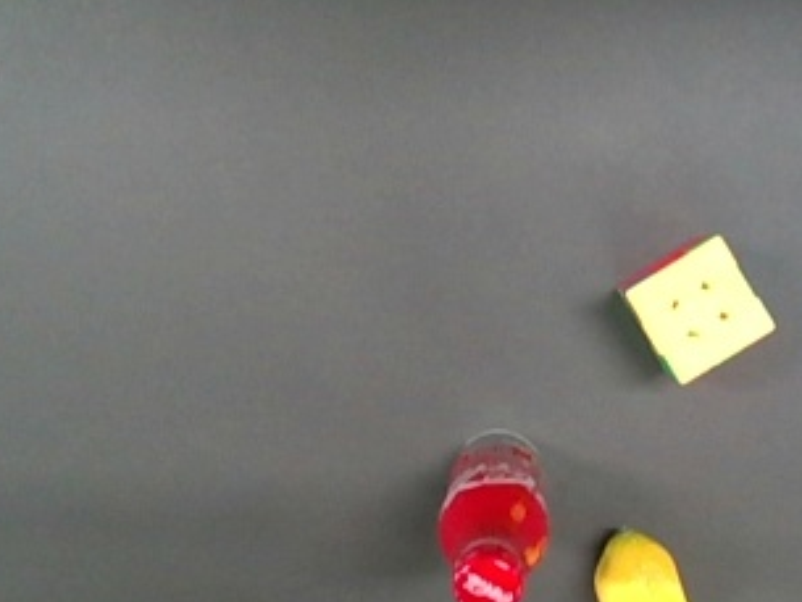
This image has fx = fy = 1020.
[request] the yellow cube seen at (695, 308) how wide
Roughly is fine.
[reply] roughly 6 cm
